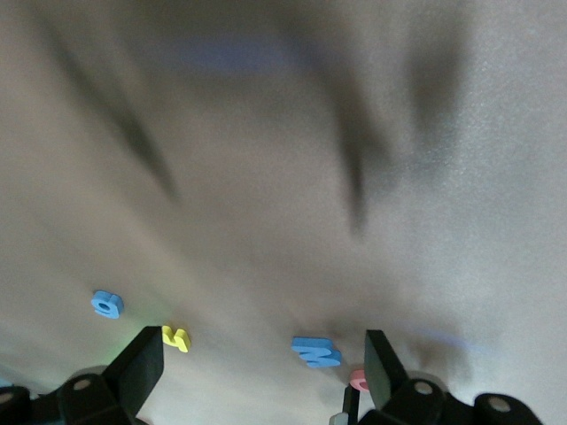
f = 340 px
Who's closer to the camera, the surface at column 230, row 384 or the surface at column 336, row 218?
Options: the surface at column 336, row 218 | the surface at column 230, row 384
the surface at column 336, row 218
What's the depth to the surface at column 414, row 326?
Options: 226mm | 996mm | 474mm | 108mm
226mm
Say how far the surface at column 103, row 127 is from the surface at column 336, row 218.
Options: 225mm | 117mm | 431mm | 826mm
117mm
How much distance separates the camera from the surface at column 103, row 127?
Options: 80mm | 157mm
157mm
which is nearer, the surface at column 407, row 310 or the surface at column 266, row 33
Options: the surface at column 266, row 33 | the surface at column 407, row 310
the surface at column 266, row 33
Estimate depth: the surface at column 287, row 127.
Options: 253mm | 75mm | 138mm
138mm
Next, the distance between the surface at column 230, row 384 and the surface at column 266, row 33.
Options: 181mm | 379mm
379mm
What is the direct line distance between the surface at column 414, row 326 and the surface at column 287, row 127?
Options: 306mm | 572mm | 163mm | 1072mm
163mm
